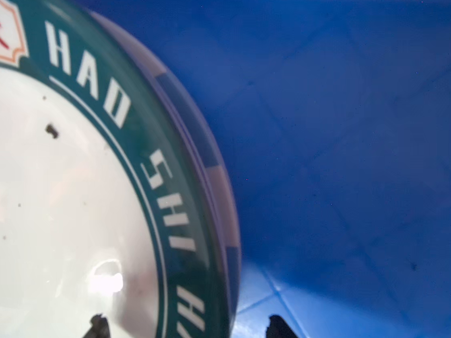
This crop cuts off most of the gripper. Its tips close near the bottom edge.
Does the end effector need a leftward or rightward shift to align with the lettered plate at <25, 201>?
left
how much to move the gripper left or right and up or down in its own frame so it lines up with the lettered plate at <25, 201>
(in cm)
6.3 left, 3.2 up
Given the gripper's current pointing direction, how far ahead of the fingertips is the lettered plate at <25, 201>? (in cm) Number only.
3.0
